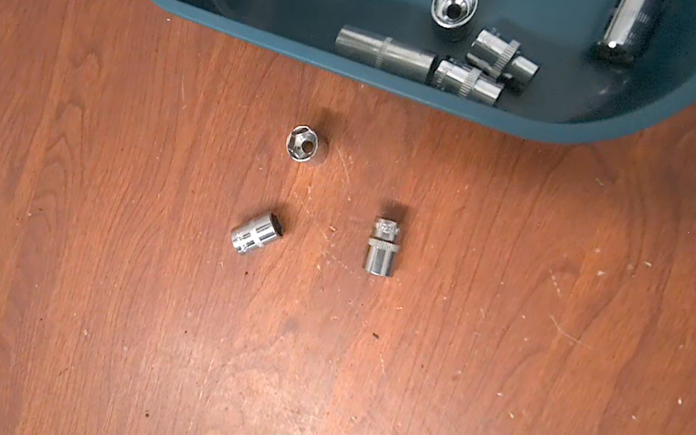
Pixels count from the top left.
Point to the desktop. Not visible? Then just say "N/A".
57,313
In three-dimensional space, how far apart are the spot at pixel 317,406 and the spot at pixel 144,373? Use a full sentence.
A straight line from the spot at pixel 317,406 to the spot at pixel 144,373 would be 0.109 m long.
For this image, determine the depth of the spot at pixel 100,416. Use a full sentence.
The camera depth at the spot at pixel 100,416 is 0.281 m.
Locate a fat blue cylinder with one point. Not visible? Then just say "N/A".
N/A
